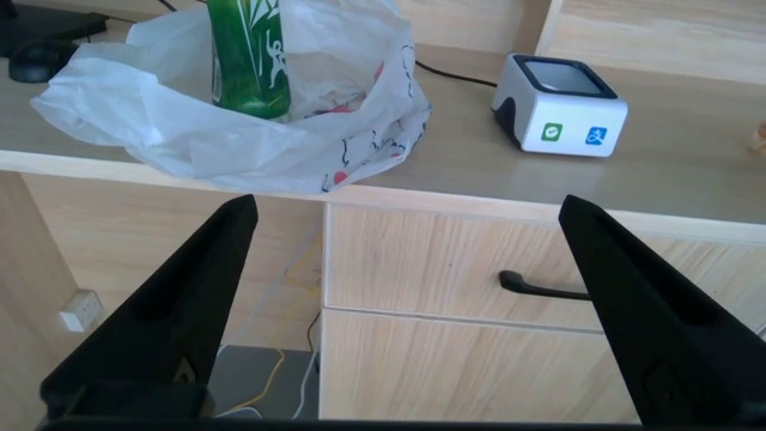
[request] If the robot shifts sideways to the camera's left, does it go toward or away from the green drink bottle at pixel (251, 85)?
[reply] Toward.
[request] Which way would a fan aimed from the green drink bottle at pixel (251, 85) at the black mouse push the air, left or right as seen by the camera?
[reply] Left.
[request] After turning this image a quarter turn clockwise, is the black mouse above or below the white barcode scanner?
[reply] Above.
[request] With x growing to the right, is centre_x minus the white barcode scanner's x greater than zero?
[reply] No.
